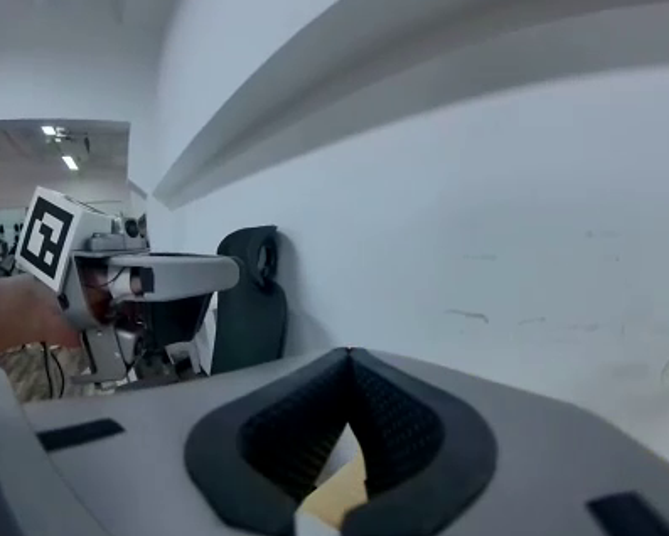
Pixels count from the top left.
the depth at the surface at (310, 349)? Approximately 753 mm.
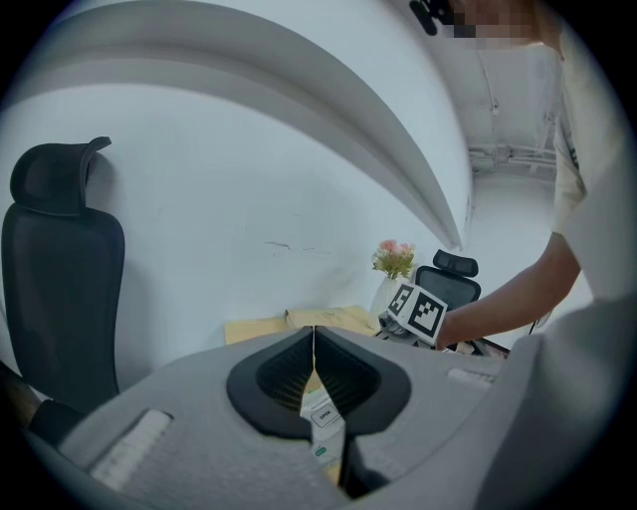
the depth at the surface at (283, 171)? Approximately 384 mm.
